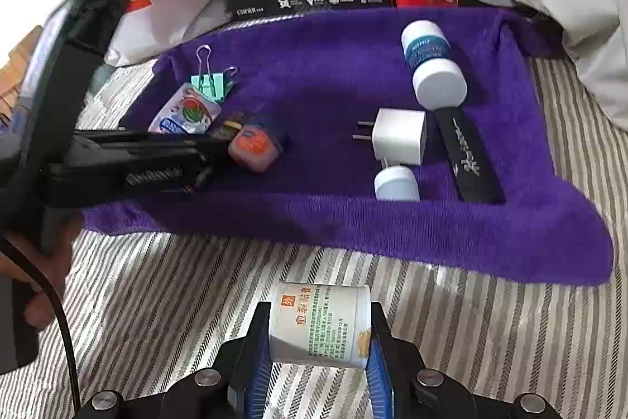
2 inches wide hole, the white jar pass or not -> Yes
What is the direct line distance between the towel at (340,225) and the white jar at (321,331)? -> Around 3.0 inches
